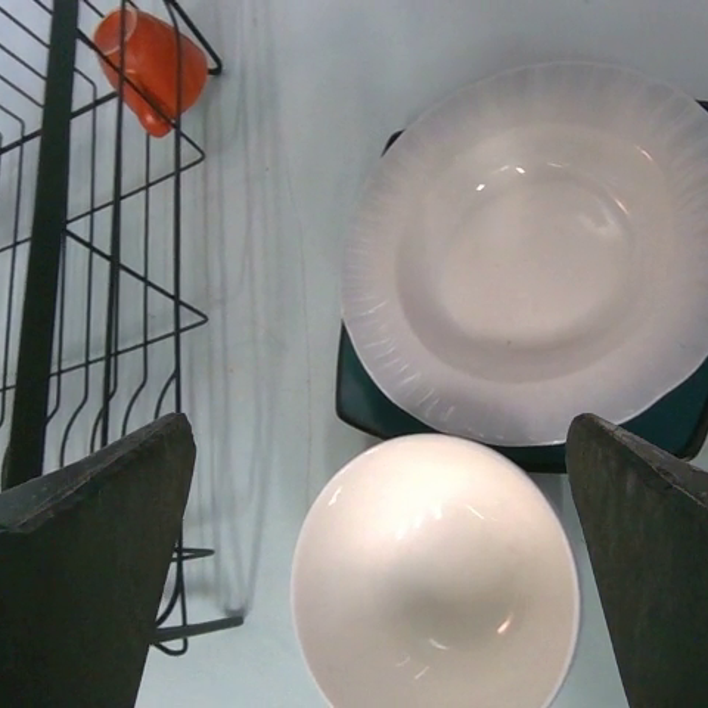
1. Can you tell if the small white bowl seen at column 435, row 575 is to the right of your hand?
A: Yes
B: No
A
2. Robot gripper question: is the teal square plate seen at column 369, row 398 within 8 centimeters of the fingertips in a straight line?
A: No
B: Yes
A
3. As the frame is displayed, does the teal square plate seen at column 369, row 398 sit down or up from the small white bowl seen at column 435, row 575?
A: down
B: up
B
